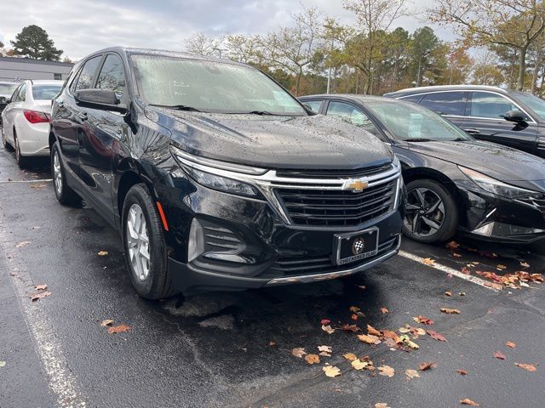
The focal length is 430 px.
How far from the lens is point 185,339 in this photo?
273cm

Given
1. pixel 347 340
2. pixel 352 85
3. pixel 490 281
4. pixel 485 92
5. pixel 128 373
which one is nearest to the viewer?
pixel 128 373

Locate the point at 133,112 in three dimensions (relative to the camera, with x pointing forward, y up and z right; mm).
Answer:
(3250, 697, -1060)

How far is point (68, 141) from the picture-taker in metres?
4.75

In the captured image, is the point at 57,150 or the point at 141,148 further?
the point at 57,150

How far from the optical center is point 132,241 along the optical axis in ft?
10.5

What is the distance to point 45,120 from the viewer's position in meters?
7.20

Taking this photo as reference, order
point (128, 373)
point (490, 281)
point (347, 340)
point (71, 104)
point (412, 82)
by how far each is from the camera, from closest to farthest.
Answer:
point (128, 373)
point (347, 340)
point (490, 281)
point (71, 104)
point (412, 82)

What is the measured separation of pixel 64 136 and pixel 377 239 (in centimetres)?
382

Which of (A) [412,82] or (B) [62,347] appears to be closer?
(B) [62,347]

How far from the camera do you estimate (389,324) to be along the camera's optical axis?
3.05 meters

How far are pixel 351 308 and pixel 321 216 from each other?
985 millimetres

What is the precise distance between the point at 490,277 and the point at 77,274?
3.70m

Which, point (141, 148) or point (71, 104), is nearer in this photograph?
point (141, 148)

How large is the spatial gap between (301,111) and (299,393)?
2.65m

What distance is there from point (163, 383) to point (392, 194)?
6.58 feet

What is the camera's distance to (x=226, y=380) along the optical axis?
237cm

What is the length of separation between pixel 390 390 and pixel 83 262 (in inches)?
113

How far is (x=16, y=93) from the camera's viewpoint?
8820mm

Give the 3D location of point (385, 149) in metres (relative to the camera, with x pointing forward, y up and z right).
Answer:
(3.38, 0.44, 0.89)

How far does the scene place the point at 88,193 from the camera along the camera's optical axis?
4227 millimetres

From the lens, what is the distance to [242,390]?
2.29 m

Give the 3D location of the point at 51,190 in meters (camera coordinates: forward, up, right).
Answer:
(6.49, 0.20, -3.36)
